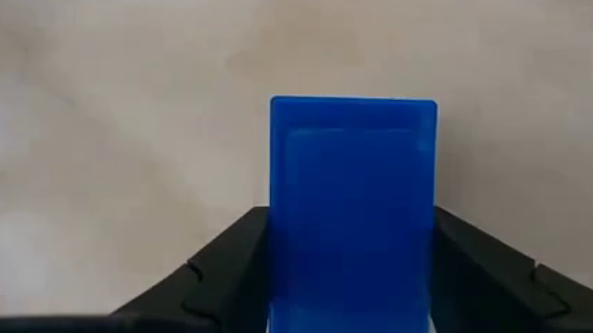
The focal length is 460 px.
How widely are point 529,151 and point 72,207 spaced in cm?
17.2

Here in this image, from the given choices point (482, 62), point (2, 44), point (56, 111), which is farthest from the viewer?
point (2, 44)

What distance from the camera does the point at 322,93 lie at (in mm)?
140

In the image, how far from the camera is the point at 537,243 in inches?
4.33

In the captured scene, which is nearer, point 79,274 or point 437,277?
point 437,277

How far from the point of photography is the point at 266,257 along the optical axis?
89 mm

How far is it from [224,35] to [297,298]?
10.1cm

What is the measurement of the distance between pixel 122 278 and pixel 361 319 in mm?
111

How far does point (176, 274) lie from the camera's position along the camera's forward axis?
71 millimetres

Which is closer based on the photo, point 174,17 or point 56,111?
point 174,17

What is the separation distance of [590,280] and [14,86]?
244 mm

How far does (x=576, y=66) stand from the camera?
109 mm

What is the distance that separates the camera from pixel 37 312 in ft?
0.64

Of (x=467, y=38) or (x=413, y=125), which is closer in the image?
(x=413, y=125)

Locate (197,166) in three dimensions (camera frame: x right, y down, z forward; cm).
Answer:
(-3.5, 0.0, 16.1)

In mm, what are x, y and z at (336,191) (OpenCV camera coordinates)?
(8, 5, 94)

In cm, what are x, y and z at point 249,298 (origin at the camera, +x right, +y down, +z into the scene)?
(-0.8, 2.2, 7.5)

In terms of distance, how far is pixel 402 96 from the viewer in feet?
0.42

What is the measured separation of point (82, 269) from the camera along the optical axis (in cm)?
18.5

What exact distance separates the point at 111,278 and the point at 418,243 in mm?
130

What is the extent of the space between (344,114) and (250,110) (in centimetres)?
6.5

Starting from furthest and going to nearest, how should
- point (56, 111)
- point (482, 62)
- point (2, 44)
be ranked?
point (2, 44) → point (56, 111) → point (482, 62)

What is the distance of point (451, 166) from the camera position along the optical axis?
12.1 cm
